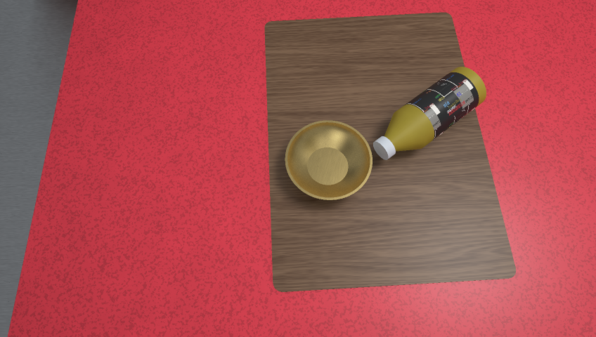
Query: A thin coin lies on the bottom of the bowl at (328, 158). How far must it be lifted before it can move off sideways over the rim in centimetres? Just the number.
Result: 2.5
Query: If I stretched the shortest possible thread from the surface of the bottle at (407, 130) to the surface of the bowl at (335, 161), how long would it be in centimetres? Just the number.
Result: 0.7
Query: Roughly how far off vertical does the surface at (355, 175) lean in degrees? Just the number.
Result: 54
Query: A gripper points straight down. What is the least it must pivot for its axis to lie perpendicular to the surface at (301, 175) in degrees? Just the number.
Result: 35
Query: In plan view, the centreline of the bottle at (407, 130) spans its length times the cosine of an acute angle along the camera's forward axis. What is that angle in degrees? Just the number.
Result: 54
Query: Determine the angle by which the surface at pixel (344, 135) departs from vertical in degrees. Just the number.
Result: 48
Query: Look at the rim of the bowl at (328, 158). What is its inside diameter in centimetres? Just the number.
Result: 11.1
